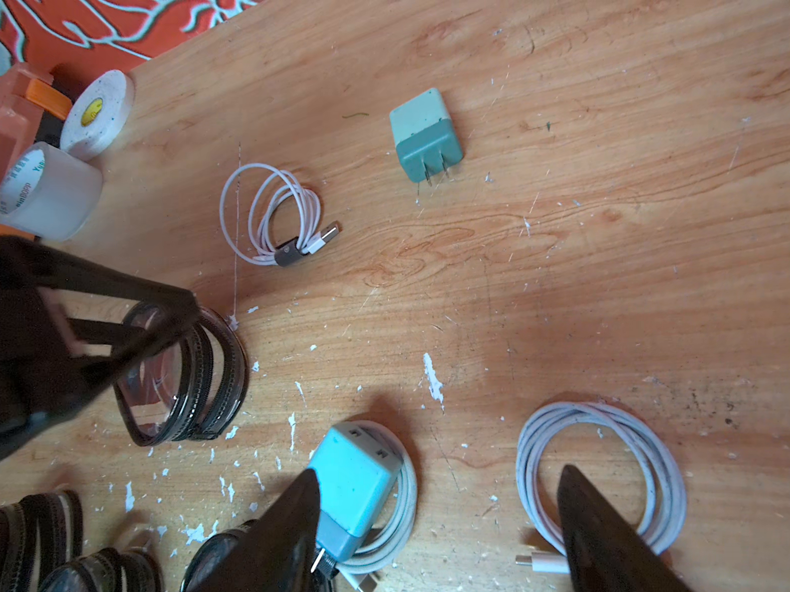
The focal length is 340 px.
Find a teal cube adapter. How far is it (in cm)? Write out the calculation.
Pixel: (426, 141)
Edges: (409, 101), (438, 173)
Size in the image = sqrt((438 - 409)^2 + (173 - 101)^2) = 78 px
True size ≈ 5.1 cm
Depth = focal length * true size / size in the image = 340 * 5.1 / 78 = 22.2 cm
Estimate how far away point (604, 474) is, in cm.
16.0
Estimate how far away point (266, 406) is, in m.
0.236
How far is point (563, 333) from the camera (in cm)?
18.4
